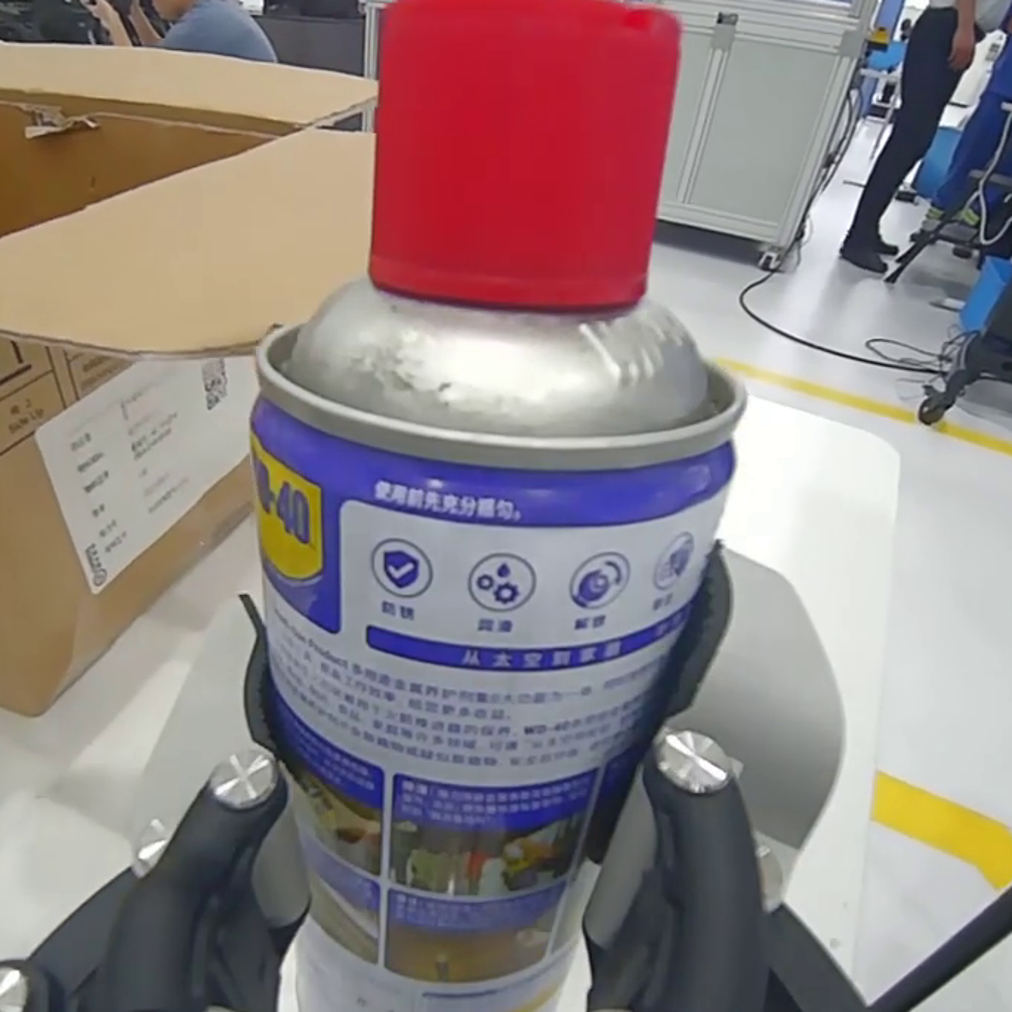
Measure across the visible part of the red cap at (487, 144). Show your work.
Real span ≈ 3.1 cm
Endpoints: (377, 136), (663, 158)
Apparent span = √((663 − 377)² + (158 − 136)²) = 287 px
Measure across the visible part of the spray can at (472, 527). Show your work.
Real span ≈ 5.4 cm
Endpoints: (259, 527), (715, 527)
Apparent span = 715 − 259 = 456 px
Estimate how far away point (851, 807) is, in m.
0.26
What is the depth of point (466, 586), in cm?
7.6
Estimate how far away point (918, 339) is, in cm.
249.1
